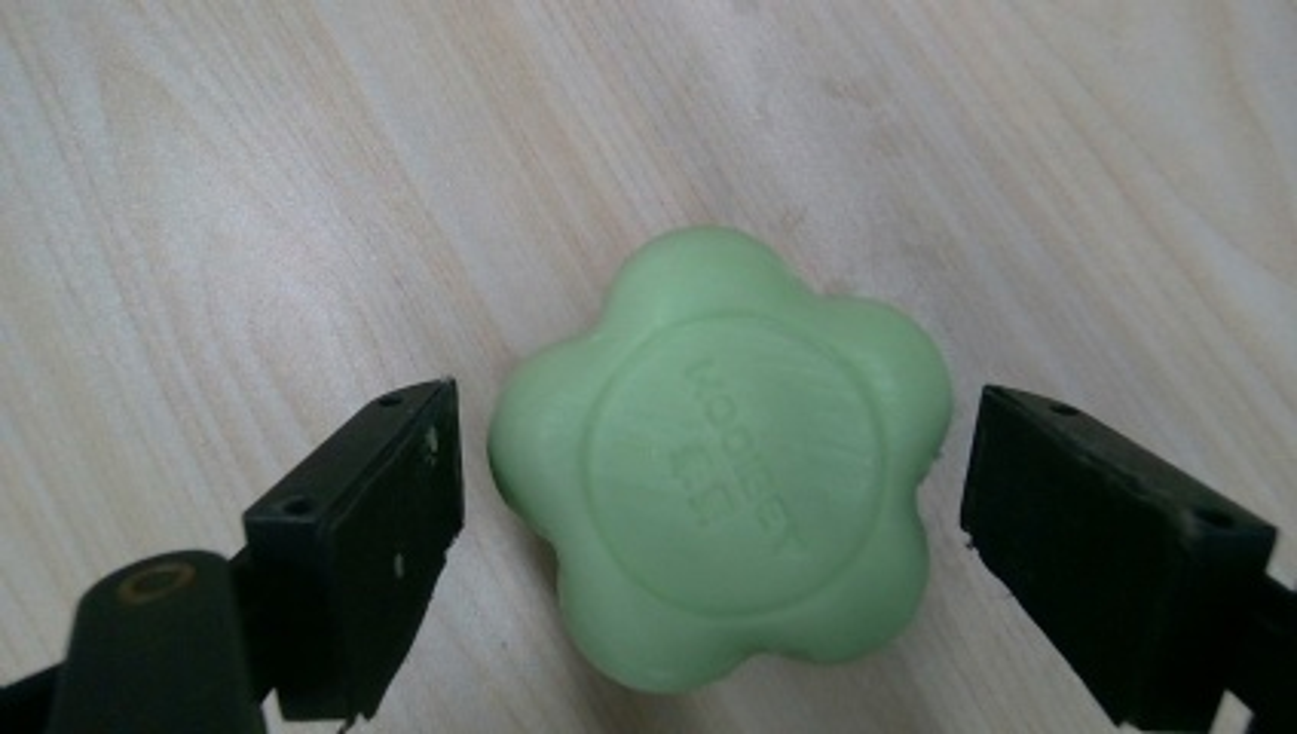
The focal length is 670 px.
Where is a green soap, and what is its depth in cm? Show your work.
Location: (717, 435)
Endpoints: (636, 252), (835, 659)
Size in pixels = √((835 - 636)² + (659 - 252)²) = 453 px
Real size ≈ 6.1 cm
Distance = focal length · real size / size in pixels = 670 · 6.1 / 453 = 9.0 cm
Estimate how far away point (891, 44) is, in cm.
12.4
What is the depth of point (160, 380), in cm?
11.9
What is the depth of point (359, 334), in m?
0.120
